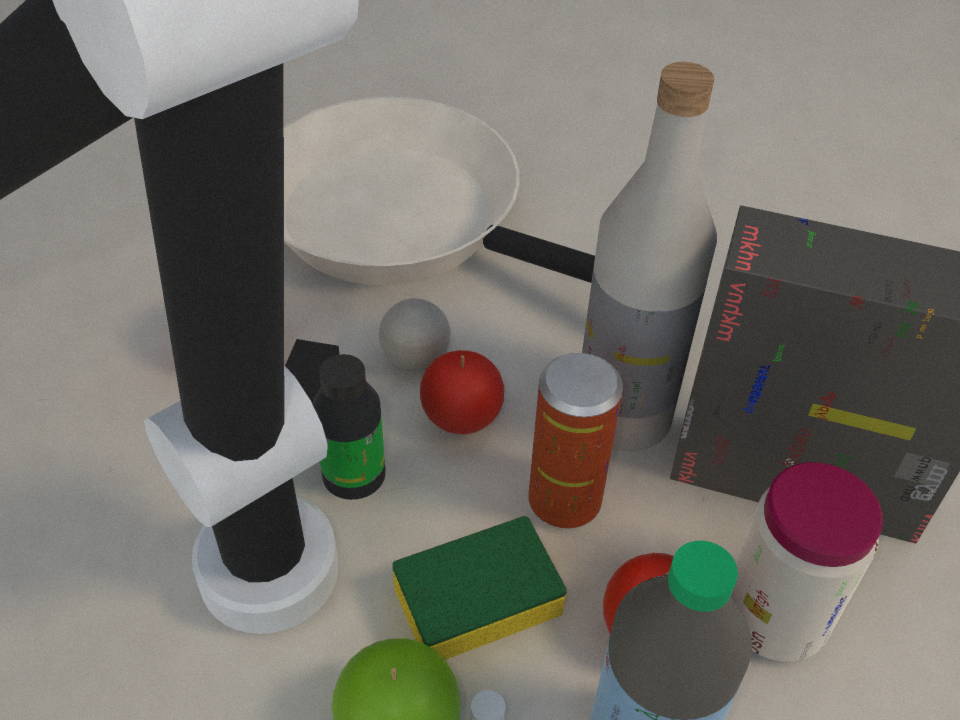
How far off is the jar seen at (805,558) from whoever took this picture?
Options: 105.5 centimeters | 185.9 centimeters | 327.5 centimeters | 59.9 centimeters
59.9 centimeters
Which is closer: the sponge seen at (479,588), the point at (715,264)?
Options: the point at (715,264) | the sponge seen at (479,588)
the sponge seen at (479,588)
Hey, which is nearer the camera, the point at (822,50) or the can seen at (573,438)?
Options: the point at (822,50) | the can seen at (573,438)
the can seen at (573,438)
